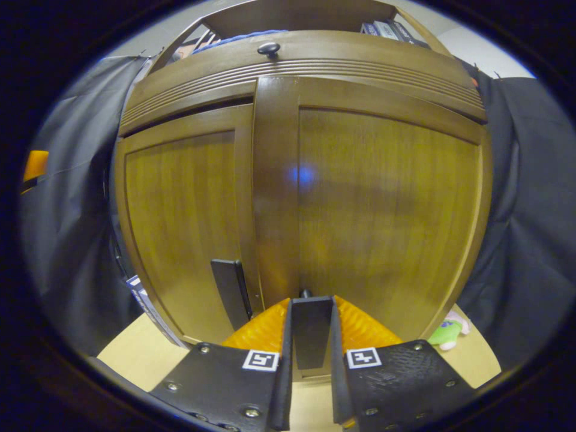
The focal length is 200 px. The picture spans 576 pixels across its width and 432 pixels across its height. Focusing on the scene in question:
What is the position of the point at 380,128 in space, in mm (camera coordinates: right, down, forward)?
(62, -69, 109)

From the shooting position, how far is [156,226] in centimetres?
16.6

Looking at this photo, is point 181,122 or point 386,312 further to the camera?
point 386,312

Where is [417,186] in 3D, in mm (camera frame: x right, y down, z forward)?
(96, -26, 120)

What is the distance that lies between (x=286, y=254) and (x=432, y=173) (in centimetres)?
13.4

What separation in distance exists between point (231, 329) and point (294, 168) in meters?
0.230

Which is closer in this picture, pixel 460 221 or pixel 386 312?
pixel 460 221

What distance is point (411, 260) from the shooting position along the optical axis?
140mm

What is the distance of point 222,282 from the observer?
0.499 ft

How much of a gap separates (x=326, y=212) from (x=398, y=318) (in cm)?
17.3

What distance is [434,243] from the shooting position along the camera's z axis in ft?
0.441

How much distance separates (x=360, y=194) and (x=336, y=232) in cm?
3.6

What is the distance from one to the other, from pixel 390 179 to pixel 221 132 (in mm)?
131

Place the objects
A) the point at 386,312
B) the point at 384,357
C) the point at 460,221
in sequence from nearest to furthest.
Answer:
the point at 384,357 → the point at 460,221 → the point at 386,312

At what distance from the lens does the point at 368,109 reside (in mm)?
103

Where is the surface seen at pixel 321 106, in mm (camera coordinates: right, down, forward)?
(19, -81, 105)

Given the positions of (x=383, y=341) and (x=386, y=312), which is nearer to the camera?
(x=383, y=341)

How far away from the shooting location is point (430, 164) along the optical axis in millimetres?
113

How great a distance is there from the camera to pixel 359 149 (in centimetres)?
11.6

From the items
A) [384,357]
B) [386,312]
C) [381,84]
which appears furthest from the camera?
[386,312]

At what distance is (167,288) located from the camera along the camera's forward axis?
0.197m

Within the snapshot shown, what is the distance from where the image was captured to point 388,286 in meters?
0.150

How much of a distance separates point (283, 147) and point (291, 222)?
2.20 inches
